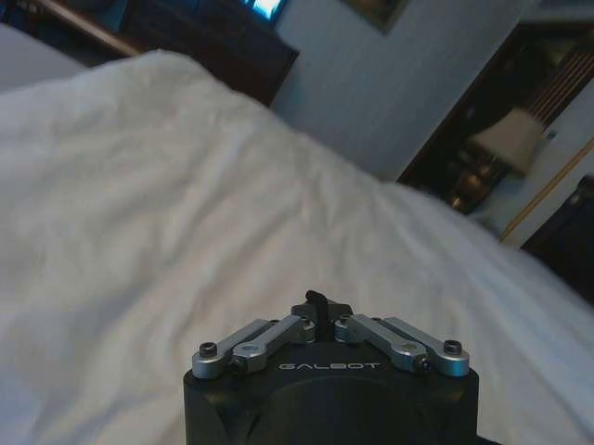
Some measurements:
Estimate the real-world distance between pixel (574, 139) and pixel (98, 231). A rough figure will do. 2.7 metres.
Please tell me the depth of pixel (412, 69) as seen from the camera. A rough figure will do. 3.3 metres.
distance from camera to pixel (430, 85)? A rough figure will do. 3.4 metres.
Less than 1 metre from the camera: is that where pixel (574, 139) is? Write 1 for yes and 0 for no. 0
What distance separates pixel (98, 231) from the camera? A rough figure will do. 0.4 metres.
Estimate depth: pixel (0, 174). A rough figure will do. 0.3 metres.
